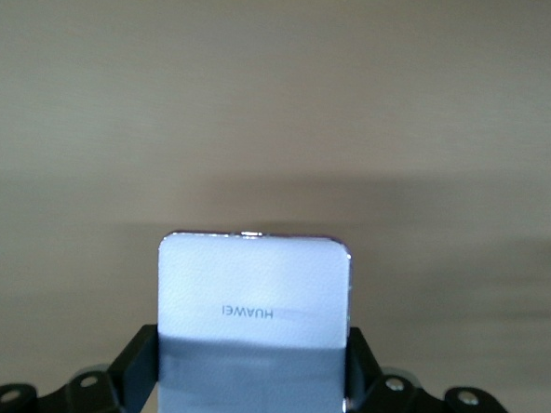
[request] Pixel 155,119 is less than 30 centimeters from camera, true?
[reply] Yes
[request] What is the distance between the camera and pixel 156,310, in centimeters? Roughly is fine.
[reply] 22 centimeters
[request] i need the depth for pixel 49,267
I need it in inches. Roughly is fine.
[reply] 8 inches
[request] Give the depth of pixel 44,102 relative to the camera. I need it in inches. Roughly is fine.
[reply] 8 inches
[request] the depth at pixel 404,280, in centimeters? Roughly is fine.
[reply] 22 centimeters
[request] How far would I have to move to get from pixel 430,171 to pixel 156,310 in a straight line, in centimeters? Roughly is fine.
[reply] 18 centimeters
